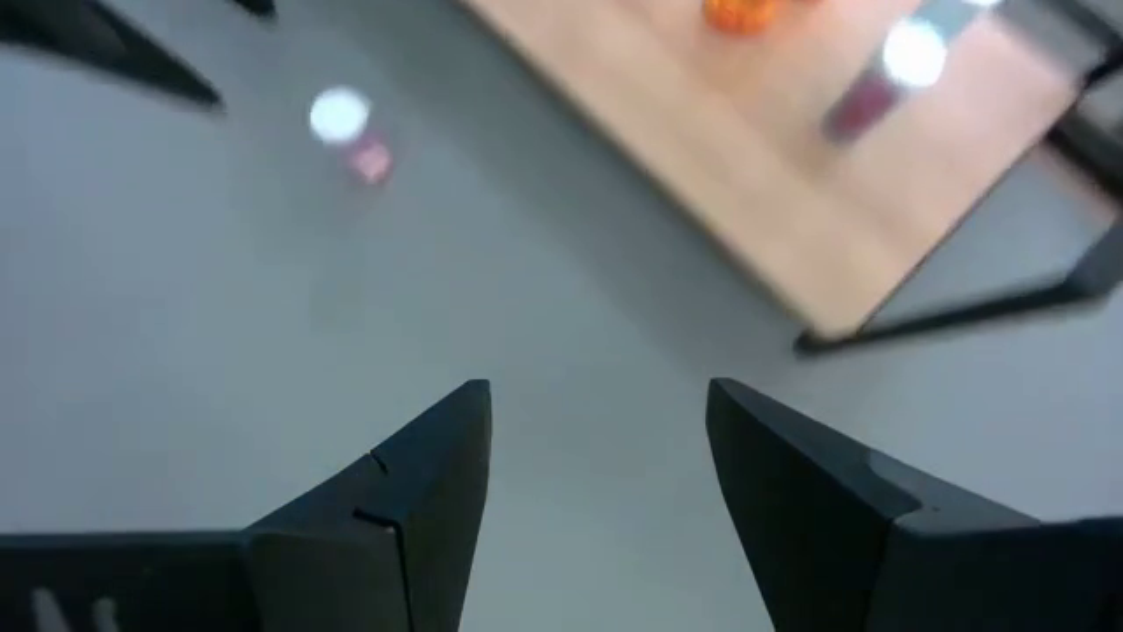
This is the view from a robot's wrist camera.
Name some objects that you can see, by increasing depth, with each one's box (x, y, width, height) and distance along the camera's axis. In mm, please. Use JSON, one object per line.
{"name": "small bottle with white cap", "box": [823, 18, 125, 126], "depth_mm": 230}
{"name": "small bottle with white cap", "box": [309, 86, 84, 98], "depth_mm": 281}
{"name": "wooden board", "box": [463, 0, 613, 337], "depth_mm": 293}

